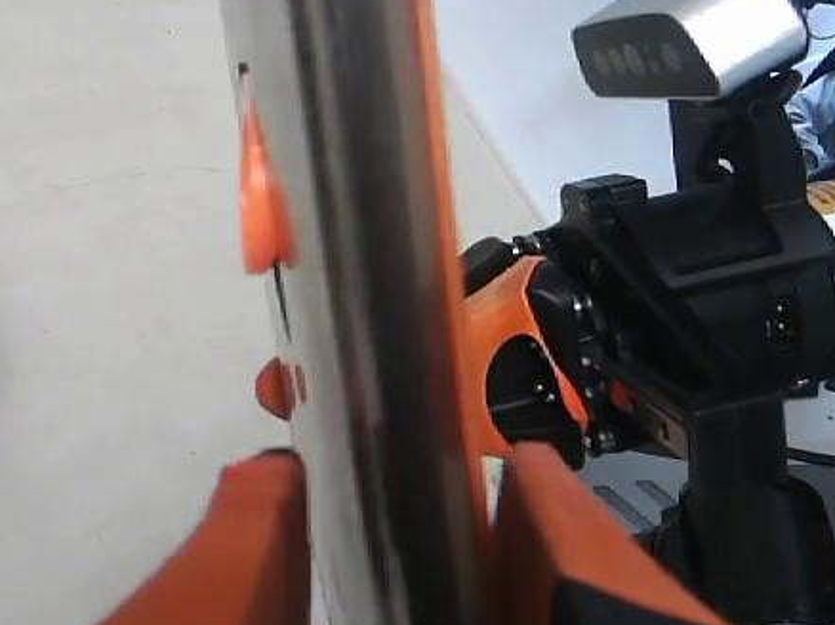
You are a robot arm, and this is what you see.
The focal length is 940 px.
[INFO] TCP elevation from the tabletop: 263 mm
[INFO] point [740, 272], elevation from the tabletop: 273 mm
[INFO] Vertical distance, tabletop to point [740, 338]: 265 mm
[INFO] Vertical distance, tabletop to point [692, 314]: 262 mm
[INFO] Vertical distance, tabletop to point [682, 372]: 253 mm
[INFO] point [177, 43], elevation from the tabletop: 0 mm
